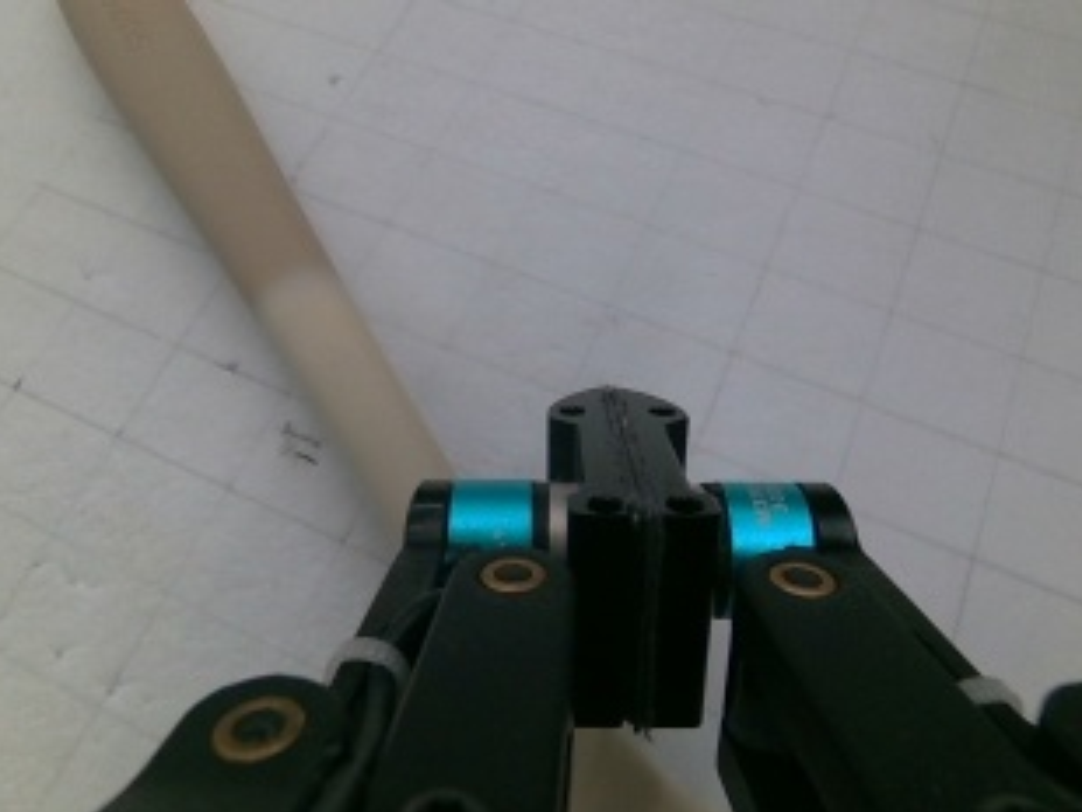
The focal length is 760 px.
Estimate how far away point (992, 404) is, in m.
0.133
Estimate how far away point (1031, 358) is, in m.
0.135
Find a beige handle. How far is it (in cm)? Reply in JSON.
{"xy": [145, 47], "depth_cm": 16.0}
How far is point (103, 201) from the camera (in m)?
0.155
